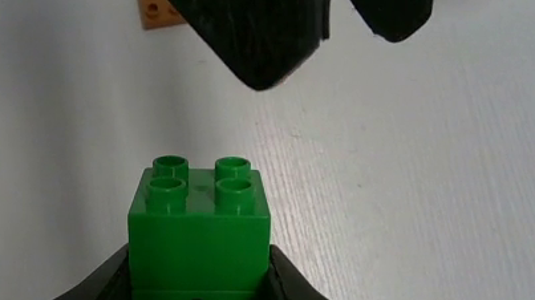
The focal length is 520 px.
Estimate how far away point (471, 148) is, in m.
0.370
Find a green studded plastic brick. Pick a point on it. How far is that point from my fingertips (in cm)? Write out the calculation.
Where the fingertips would meet: pixel (202, 257), depth ~ 14.9 cm
Green studded plastic brick: pixel (199, 223), depth ~ 11.5 cm
Forward = object depth - fingertip depth = 11.5 - 14.9 = -3.4 cm
Right of the fingertips ~ 0.1 cm
Down from the fingertips ~ -1.1 cm
Straight-line distance = sqrt(forward**2 + right**2 + down**2) = sqrt((-3.4)**2 + 0.1**2 + (-1.1)**2) = 3.6 cm
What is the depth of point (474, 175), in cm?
36.6
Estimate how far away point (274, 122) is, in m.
0.363
